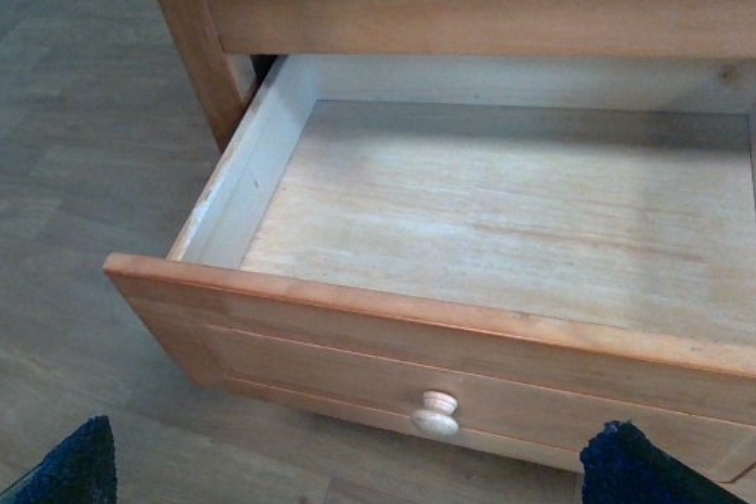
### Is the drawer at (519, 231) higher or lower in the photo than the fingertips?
Higher

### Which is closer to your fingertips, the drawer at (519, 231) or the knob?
The knob

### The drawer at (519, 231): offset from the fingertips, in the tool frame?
Right by 14.9 cm / down by 9.3 cm / forward by 30.9 cm

